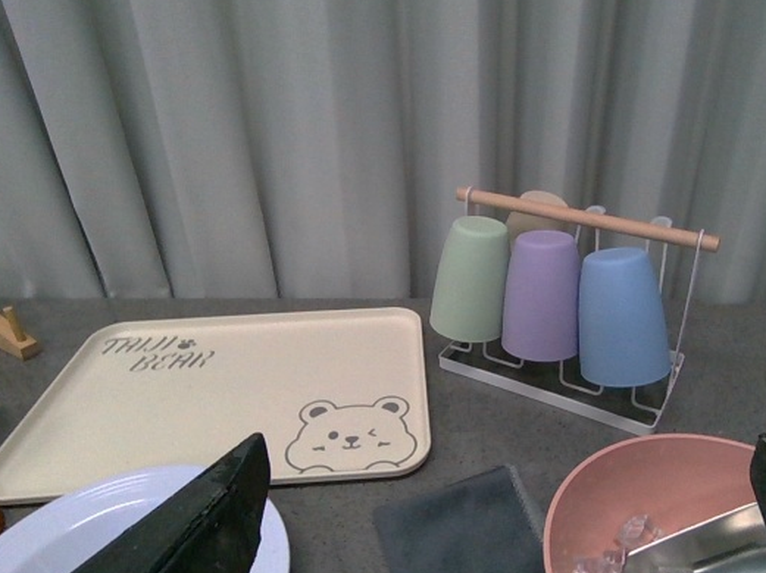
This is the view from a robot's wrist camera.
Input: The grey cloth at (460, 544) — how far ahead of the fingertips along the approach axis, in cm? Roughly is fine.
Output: 21 cm.
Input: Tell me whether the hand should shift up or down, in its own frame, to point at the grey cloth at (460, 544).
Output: Down.
